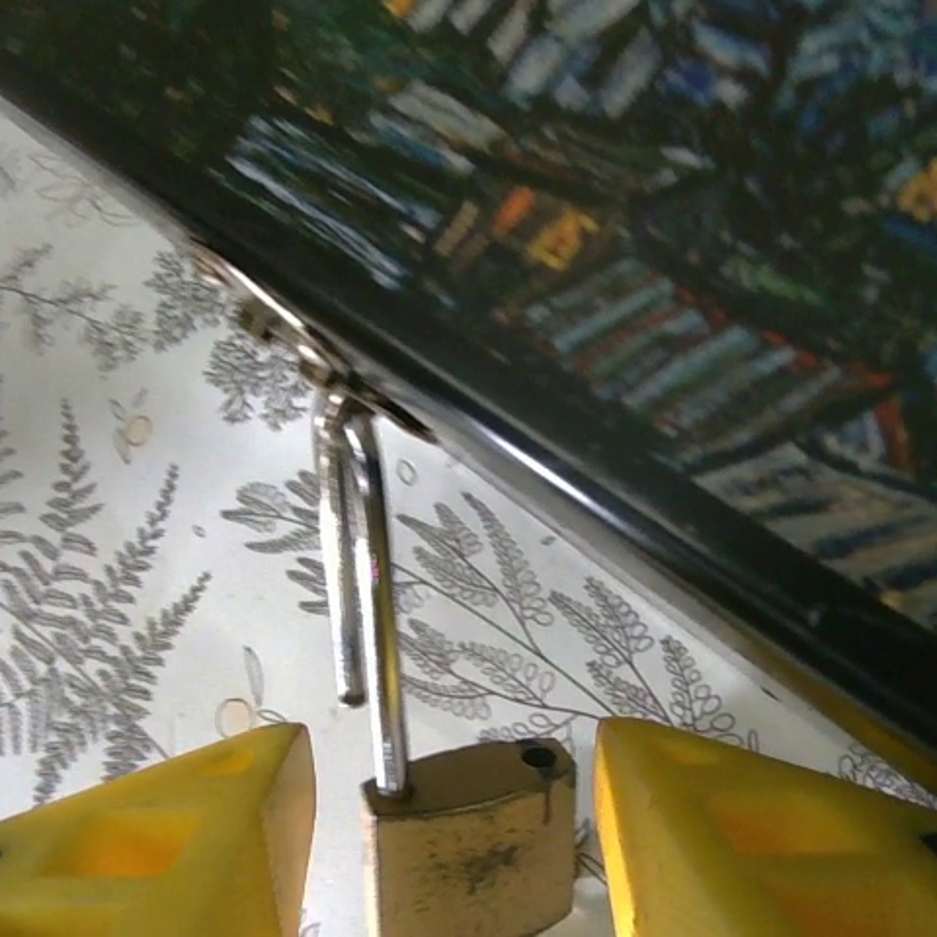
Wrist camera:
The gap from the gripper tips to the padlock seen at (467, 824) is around 0.011 meters.
